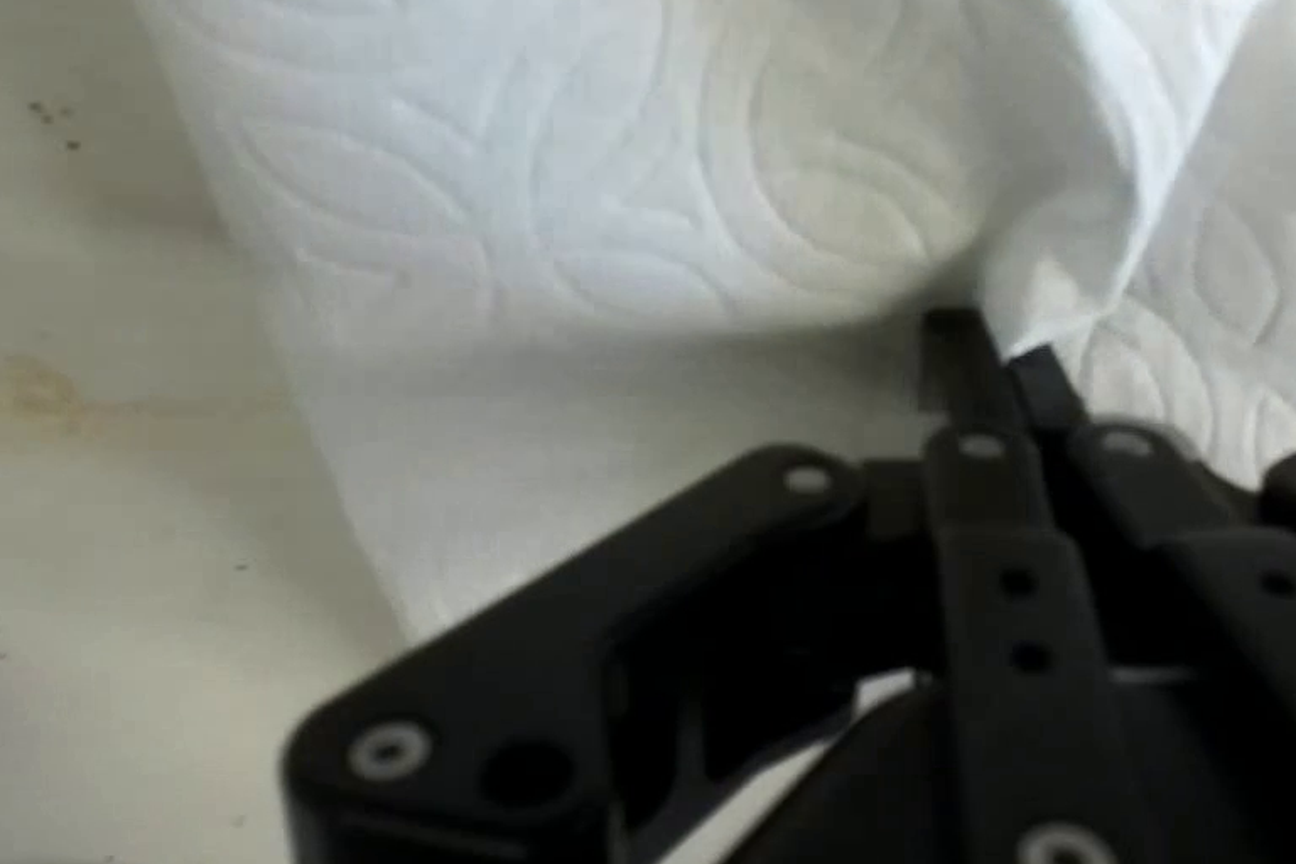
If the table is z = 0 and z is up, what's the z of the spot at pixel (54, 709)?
0 mm

